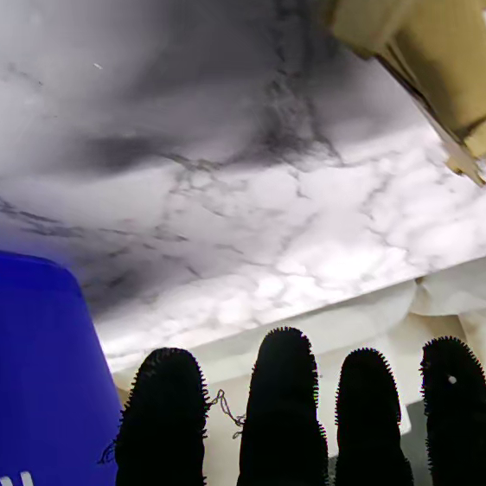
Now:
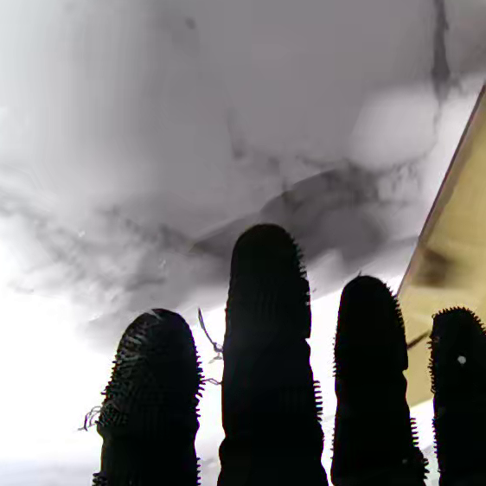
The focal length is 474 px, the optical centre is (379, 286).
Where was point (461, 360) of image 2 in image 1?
moved
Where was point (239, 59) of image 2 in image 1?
out of view
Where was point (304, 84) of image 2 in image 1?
out of view
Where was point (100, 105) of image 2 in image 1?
out of view
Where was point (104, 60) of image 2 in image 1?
out of view
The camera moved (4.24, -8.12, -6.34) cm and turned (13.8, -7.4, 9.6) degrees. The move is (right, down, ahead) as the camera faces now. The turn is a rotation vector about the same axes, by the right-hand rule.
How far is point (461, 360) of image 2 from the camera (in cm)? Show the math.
Same point in image 1: it moved, so can't triangulate
Depth ~ 13.1 cm
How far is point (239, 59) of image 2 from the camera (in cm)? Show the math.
Same point in image 1: out of view, so can't triangulate
Depth ~ 8.8 cm
